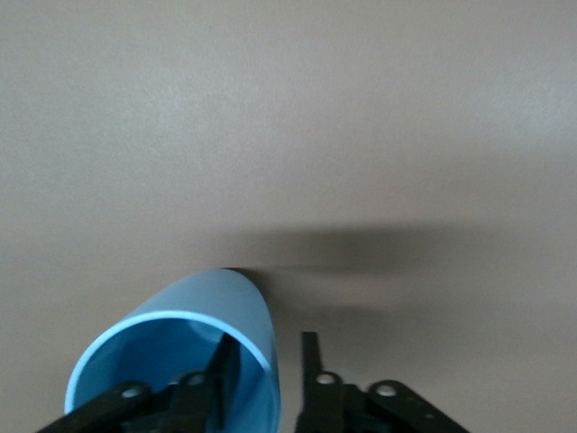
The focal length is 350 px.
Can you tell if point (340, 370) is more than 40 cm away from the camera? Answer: No
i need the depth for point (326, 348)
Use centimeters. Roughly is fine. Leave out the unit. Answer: 24
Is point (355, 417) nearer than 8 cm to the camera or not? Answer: No
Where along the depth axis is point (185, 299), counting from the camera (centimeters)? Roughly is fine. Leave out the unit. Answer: 14
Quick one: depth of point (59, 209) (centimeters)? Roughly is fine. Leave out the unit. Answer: 21
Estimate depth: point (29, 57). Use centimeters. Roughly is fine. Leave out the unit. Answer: 20
